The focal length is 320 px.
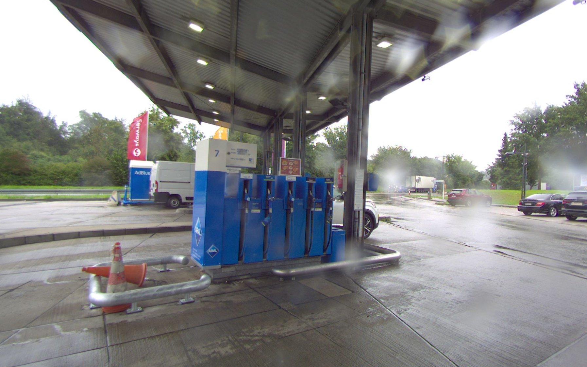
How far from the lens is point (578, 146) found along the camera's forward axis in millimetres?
43173

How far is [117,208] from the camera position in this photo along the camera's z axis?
15296 mm

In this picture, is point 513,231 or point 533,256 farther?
point 513,231

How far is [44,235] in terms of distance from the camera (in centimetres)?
765

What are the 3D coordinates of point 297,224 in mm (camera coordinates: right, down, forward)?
(73, 657, 5431)

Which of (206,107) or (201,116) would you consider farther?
(201,116)

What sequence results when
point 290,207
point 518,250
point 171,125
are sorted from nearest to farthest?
point 290,207 → point 518,250 → point 171,125

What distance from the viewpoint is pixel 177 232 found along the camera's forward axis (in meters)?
8.87

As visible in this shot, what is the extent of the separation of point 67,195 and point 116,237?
17.5 metres

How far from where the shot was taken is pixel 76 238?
7.67 m

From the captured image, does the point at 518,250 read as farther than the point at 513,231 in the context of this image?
No

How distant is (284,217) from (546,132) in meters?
56.1

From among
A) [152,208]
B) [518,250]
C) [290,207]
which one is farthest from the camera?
[152,208]

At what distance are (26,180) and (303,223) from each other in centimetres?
4231

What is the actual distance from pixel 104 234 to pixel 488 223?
43.4ft

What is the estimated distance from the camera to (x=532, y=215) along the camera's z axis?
59.6 ft

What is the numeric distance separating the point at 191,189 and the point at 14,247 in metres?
4.87

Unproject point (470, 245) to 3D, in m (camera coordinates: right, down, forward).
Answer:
(4.27, 1.44, 7.65)

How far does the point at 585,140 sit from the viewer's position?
39.7 meters

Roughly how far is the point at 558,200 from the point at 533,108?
4008 cm

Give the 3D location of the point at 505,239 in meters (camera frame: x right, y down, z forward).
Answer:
(5.77, 1.48, 8.65)

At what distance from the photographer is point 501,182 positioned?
148ft

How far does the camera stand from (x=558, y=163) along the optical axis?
170 ft
